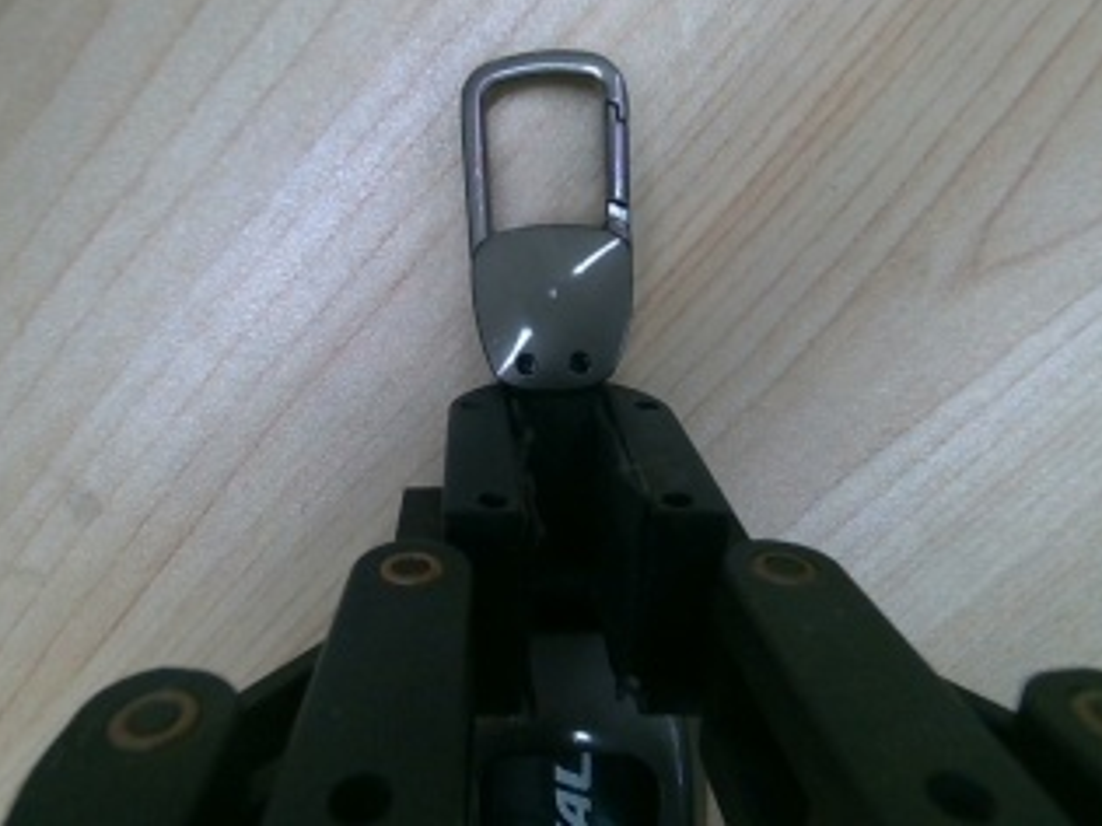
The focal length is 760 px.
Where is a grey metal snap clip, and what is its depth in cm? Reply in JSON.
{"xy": [551, 271], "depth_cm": 8.5}
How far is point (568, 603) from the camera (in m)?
0.092
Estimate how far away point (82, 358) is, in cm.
11.2
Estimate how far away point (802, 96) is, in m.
0.101
